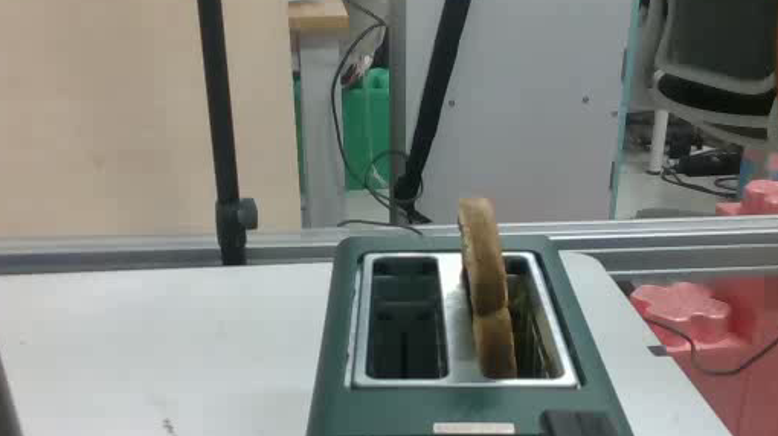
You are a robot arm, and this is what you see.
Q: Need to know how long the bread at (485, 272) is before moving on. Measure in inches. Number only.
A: 3.0
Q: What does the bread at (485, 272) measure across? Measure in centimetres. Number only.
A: 1.5
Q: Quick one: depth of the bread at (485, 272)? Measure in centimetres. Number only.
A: 36.6
